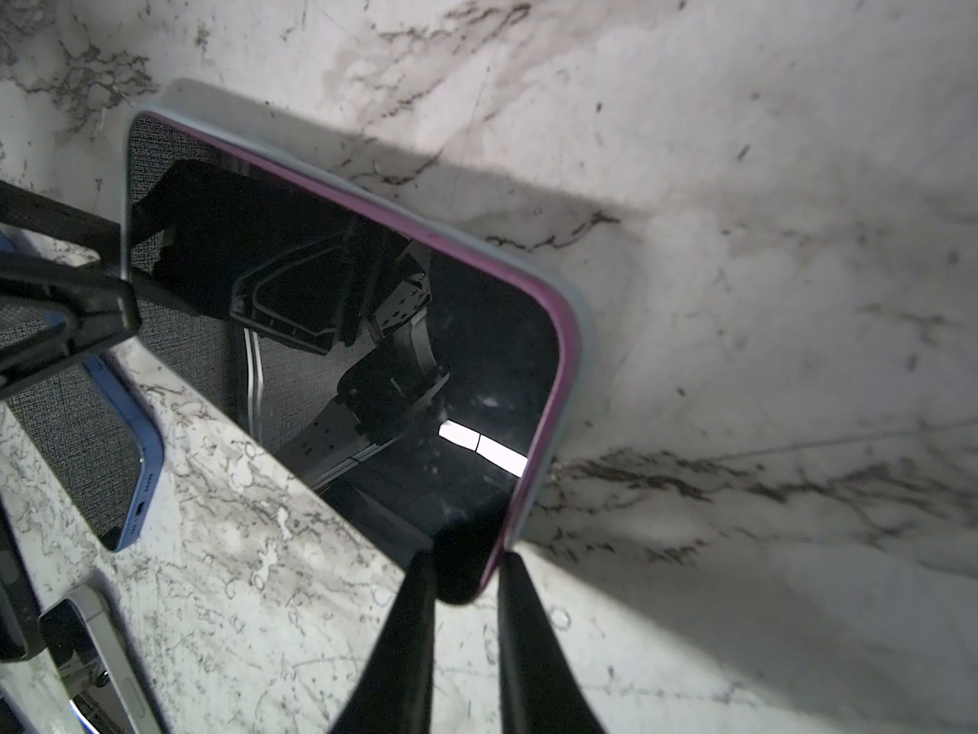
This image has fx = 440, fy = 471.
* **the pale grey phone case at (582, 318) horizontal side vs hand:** right
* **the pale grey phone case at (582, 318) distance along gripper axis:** 2 cm
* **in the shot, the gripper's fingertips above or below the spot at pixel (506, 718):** above
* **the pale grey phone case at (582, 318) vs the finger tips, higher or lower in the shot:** higher
